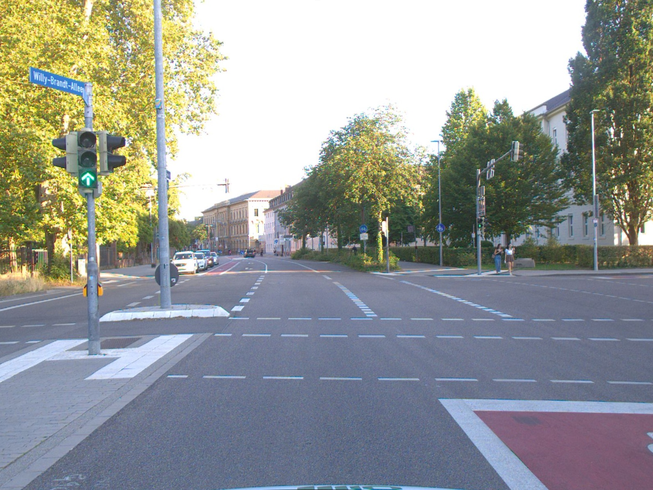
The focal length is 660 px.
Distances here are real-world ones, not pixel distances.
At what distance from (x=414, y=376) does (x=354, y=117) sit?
147 feet

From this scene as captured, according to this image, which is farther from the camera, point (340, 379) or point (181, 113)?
point (181, 113)

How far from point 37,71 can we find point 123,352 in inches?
159

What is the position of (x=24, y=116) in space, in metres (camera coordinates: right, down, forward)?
(-12.99, -5.24, 28.08)

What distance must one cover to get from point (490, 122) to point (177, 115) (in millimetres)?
22765

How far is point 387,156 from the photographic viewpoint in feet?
137

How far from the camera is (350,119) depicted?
49.7 meters

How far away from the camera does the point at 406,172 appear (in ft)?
137

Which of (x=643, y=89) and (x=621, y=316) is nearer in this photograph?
(x=621, y=316)

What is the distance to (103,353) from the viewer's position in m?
9.83

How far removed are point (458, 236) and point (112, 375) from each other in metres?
47.2

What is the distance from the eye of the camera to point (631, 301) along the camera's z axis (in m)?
19.9

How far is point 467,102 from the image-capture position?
55.6 m

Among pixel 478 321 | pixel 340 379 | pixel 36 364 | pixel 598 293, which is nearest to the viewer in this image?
pixel 340 379

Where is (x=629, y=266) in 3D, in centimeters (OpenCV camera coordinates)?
(1738, 115, 3816)

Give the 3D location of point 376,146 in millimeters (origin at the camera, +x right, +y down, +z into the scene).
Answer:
(3355, -6330, 44453)

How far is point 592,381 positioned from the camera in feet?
26.2

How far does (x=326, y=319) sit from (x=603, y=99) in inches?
1280

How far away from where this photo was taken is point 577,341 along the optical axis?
11591mm

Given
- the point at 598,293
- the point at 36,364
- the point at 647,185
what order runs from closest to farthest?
the point at 36,364, the point at 598,293, the point at 647,185

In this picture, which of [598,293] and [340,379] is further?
[598,293]

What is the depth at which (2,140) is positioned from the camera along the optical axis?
26.5 metres

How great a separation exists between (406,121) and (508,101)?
31.1 feet
